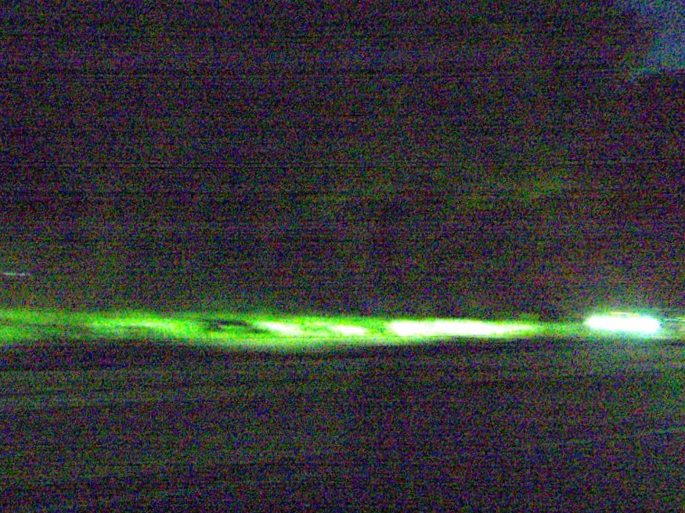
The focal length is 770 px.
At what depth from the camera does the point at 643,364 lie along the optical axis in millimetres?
10715

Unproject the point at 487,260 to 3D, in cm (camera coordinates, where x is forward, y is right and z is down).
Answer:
(3675, 648, 23)

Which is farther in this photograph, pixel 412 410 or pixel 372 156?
pixel 372 156

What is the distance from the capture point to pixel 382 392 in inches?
329

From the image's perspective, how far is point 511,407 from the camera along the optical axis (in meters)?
8.86

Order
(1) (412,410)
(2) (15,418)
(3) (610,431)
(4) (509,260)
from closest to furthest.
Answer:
1. (2) (15,418)
2. (1) (412,410)
3. (3) (610,431)
4. (4) (509,260)

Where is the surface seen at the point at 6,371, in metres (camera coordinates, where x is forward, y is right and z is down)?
(5.52, -2.54, 0.83)

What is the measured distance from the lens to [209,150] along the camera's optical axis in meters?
27.8

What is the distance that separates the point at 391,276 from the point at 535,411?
27531 millimetres

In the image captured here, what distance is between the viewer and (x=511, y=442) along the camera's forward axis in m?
7.97

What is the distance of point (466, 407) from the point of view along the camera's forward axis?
8.40 meters

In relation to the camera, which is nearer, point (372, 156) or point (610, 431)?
point (610, 431)

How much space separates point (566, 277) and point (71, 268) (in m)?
25.2

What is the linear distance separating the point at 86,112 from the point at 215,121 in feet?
15.9

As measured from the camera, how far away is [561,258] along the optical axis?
40.7 metres

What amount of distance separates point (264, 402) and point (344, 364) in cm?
91

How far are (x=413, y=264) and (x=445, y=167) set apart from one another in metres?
6.53

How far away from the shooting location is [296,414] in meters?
7.19

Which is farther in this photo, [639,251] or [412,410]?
[639,251]

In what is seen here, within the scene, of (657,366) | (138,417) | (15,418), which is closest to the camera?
(15,418)

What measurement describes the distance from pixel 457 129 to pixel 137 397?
26042 mm

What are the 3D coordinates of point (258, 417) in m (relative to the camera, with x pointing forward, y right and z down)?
(7.11, -0.79, 1.45)

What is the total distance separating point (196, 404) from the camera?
7206 millimetres
